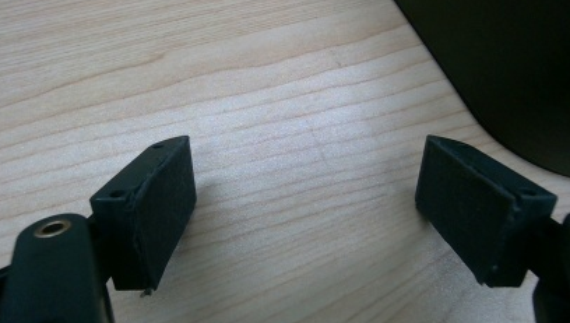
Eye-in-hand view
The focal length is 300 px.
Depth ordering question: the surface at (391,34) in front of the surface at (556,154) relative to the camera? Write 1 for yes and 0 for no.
0

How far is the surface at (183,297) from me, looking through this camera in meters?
The estimated depth of the surface at (183,297) from the camera is 0.089 meters.

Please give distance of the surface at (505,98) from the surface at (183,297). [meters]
Measured point to point, the surface at (505,98) and the surface at (183,297) are 0.125 meters apart.

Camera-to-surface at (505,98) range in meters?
The image puts the surface at (505,98) at a depth of 0.106 meters.

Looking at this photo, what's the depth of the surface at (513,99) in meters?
The camera is separated from the surface at (513,99) by 0.104 meters.

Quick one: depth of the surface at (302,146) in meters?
From the viewpoint of this photo, the surface at (302,146) is 0.111 meters away.

